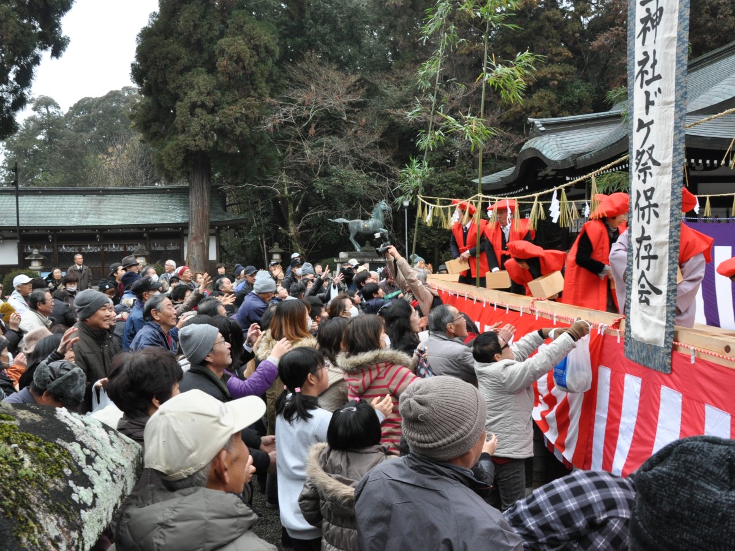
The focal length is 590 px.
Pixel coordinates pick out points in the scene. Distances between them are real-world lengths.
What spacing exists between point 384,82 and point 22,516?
23705 mm

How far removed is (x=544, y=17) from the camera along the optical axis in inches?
859

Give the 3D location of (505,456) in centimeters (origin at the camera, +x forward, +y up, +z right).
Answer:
(318, -98, 74)

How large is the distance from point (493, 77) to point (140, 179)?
28553 millimetres

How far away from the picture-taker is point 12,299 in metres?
7.17

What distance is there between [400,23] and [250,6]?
627 cm

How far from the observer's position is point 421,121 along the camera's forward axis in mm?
22031

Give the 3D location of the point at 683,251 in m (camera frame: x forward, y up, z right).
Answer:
(3.46, 0.14, 1.86)

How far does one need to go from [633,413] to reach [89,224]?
2274cm

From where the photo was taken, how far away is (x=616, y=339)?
3.34m

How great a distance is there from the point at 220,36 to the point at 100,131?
2641 centimetres

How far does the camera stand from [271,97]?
21969 mm

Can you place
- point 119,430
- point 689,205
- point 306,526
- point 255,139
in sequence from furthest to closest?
point 255,139
point 689,205
point 306,526
point 119,430

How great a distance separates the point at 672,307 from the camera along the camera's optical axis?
8.93 feet

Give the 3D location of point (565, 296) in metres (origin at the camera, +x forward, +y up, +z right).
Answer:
(4.81, -0.17, 1.62)

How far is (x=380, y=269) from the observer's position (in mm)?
11922

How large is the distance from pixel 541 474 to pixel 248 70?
63.0 ft

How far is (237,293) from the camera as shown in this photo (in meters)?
7.50

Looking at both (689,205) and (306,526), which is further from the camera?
(689,205)

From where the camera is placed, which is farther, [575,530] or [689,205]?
[689,205]

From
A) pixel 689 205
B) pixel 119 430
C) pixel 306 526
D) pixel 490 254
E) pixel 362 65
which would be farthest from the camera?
pixel 362 65

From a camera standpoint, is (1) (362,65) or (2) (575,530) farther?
(1) (362,65)

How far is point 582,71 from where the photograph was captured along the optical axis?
76.0ft
